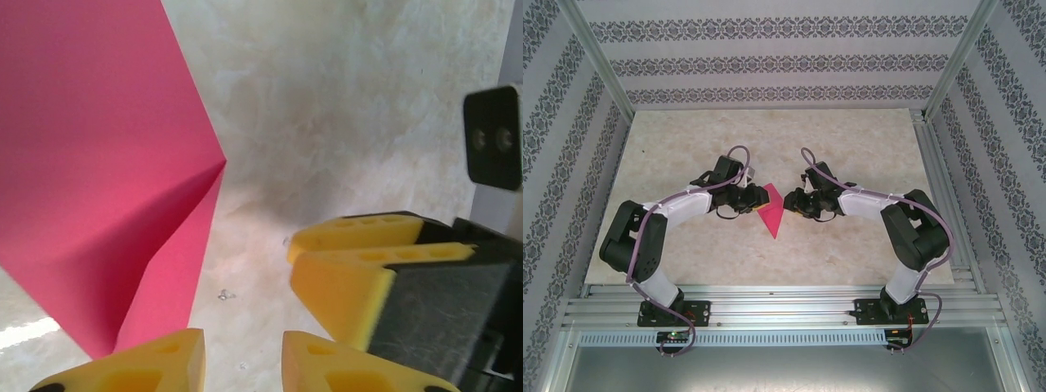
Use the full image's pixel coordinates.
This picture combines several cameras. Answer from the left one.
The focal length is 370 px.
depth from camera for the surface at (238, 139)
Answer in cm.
18.2
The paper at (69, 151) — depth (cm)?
12.3
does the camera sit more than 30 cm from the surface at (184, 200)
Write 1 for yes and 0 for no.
0
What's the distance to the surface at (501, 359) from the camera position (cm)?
12.0
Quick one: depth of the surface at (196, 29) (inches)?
6.0
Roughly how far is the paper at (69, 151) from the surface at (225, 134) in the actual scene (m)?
0.072
